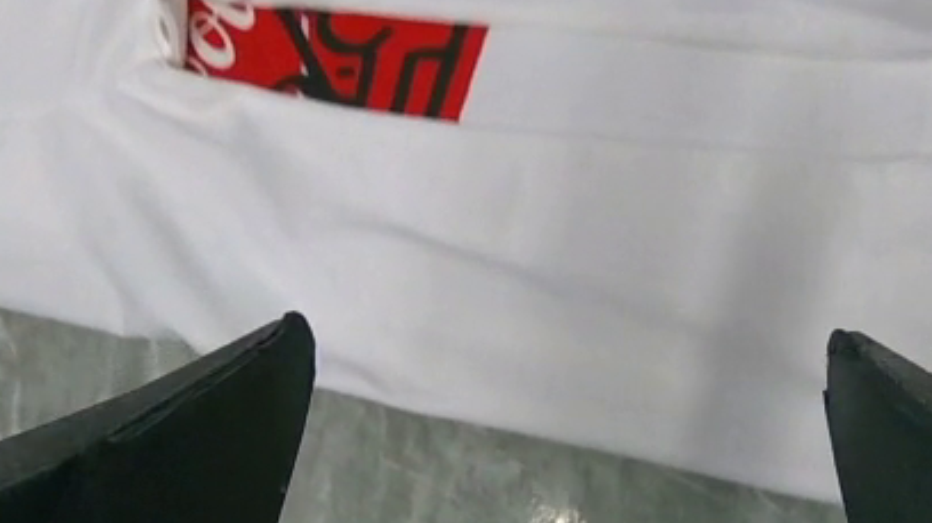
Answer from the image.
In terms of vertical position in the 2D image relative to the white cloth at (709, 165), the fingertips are further down.
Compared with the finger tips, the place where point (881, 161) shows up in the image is higher.
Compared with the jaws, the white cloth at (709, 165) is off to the right.
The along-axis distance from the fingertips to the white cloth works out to 184 mm.
